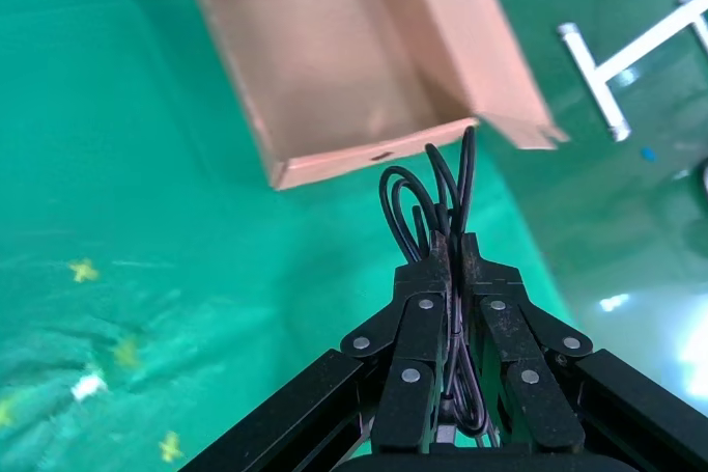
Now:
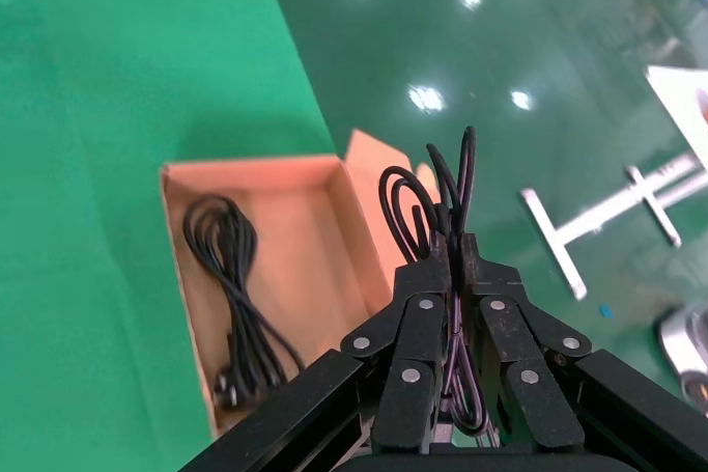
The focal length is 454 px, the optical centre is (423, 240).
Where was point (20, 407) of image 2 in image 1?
[78, 137]
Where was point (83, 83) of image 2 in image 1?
out of view
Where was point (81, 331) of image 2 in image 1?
[121, 69]
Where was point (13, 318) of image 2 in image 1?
[47, 49]
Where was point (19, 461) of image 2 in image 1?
[91, 186]
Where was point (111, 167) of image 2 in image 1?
out of view
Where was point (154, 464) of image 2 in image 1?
[223, 202]
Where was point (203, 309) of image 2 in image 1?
[246, 57]
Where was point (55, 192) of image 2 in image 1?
out of view
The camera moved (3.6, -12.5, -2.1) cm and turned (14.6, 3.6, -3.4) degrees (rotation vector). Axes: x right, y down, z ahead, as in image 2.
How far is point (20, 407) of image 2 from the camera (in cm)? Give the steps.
In image 1: (78, 137)
Lens distortion: small
Corrected for the turn = (78, 137) rotated by (-14.6, -3.6, 3.4) degrees = (46, 231)
Shift in y = 231 - 407 = -176 px
Pixels from centre = 231 - 240 = -9 px
Depth = (focal length * move down - pixels from centre * move ahead) / shift = (454 * (-12.5) - (-9) * (-2.1)) / (-176) = (-5675 - 18.9) / (-176) = -5693.9 / (-176) = 32.4 cm
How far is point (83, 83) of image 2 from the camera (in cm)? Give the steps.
In image 1: out of view, so can't triangulate
Estimated depth ~ 43.8 cm
